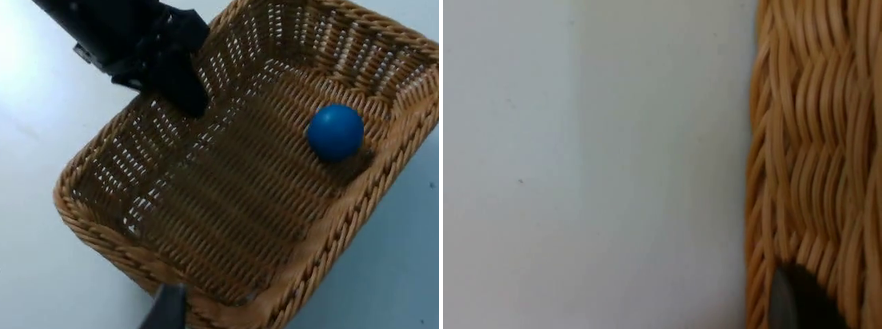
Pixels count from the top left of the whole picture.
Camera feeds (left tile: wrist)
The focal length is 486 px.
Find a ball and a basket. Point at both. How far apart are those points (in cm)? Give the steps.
Ball: at (336, 130), depth ≈ 41.1 cm
Basket: at (119, 246), depth ≈ 31.2 cm
Offset across the image ≈ 18.8 cm
Depth offset = 41.1 - 31.2 = 9.9 cm
Distance = √(offset across the image² + depth offset²) = √(18.8² + 9.9²) = 21.2 cm
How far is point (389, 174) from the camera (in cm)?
34.1
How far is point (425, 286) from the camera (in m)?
0.397
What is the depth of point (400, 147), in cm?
35.3
